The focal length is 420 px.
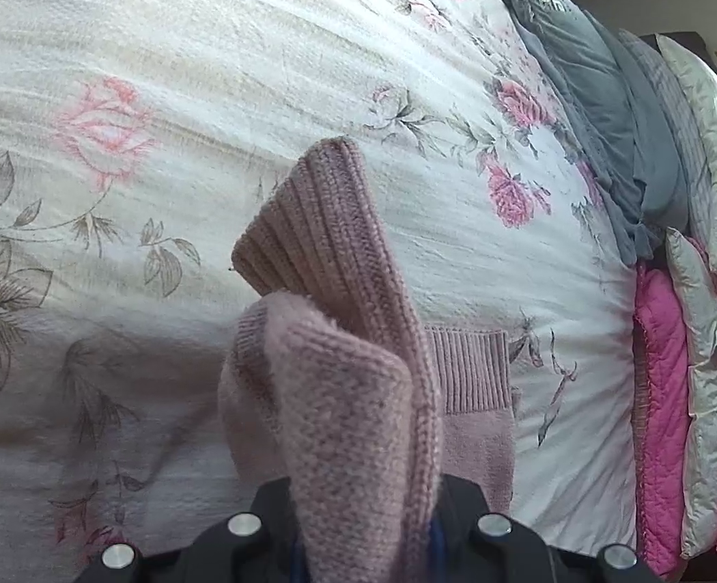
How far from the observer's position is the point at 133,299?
0.222 meters

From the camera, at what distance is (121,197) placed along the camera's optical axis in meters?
0.222

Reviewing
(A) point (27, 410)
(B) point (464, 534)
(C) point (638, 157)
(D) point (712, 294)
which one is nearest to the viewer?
(B) point (464, 534)

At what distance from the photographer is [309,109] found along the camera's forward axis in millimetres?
334

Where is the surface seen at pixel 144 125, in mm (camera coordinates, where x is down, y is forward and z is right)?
(-113, 235, -139)

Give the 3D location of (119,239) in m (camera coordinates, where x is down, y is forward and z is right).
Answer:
(-0.035, 0.220, -0.141)

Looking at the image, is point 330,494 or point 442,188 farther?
point 442,188

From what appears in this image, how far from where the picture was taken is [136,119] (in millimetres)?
231

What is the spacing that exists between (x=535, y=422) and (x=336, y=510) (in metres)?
0.441

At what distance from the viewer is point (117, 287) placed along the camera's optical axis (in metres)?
0.216

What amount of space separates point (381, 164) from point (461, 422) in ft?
0.819

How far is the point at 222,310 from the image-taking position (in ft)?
0.854

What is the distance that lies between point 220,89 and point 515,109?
47.0 centimetres

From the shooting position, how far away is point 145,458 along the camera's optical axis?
211mm

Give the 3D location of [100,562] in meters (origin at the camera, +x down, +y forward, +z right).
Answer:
(0.051, 0.058, -0.053)

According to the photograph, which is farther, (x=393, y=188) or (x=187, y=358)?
(x=393, y=188)

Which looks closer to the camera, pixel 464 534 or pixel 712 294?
pixel 464 534

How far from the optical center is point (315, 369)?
7.8 cm

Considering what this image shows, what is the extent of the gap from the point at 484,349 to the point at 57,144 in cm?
39.9

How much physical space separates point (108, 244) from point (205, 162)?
0.090 m

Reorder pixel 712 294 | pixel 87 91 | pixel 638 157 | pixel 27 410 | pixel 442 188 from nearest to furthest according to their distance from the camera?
pixel 27 410 < pixel 87 91 < pixel 442 188 < pixel 712 294 < pixel 638 157

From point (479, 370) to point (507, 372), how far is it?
1.77 inches

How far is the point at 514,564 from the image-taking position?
0.060m
